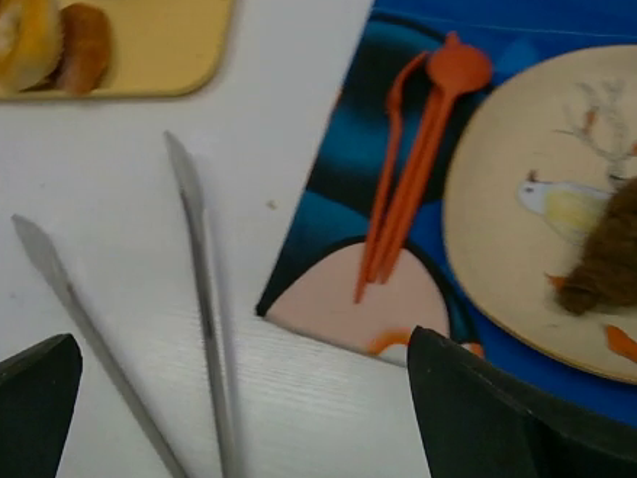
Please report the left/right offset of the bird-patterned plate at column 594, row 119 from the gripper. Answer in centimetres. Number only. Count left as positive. -20.6
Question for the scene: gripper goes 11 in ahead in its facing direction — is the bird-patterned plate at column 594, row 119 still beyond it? no
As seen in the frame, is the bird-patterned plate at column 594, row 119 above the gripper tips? yes
